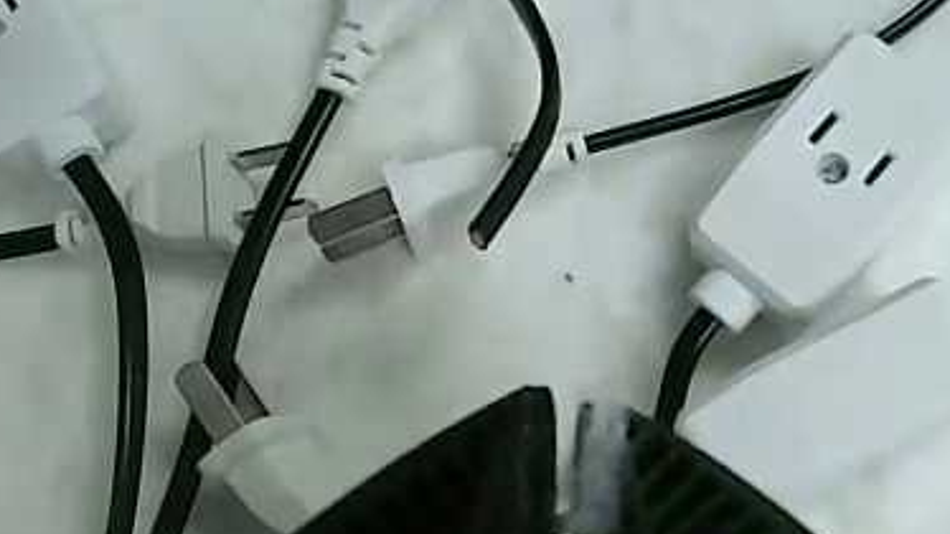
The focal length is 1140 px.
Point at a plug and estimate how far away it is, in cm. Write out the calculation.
Pixel: (831, 174)
Endpoints: (725, 321), (913, 61)
Size in pixels = √((913 - 725)² + (321 - 61)²) = 321 px
Physical size ≈ 5.9 cm
Distance from the camera = focal length × physical size / size in pixels = 1140 × 5.9 / 321 = 21.0 cm
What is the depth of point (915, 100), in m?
0.206
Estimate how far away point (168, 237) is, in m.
0.221
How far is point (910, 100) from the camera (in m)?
0.206
